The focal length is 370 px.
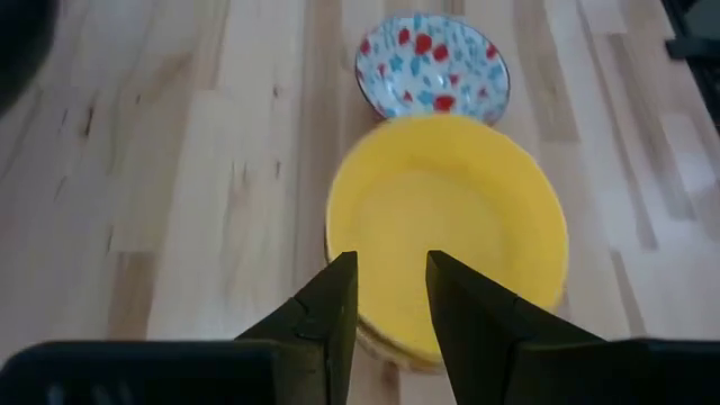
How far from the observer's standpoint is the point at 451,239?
0.676ft

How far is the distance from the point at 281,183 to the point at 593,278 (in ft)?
0.849

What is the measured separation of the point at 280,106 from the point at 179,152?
0.093 meters

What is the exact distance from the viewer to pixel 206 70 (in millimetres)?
331

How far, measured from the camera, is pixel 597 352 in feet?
0.135

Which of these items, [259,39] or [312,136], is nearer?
[312,136]

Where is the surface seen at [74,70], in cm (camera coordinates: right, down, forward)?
(-25.7, -12.1, 32.2)

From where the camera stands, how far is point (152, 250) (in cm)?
26.9

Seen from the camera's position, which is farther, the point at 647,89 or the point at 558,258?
the point at 647,89

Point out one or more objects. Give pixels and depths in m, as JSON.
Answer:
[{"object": "yellow top bowl", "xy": [451, 225], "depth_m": 0.208}, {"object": "speckled bowl", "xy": [433, 68], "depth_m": 0.327}]

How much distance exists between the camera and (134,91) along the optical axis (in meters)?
0.318

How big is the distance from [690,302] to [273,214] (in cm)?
33.4

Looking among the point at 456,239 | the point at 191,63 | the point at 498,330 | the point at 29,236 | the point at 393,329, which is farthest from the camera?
the point at 191,63

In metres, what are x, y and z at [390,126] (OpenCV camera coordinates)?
(0.014, -0.040, 0.184)

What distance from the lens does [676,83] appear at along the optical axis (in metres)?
0.365

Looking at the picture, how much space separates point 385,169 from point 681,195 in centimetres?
29.6

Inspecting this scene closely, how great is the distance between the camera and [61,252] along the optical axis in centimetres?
26.4

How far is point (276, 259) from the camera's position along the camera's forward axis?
0.273 metres
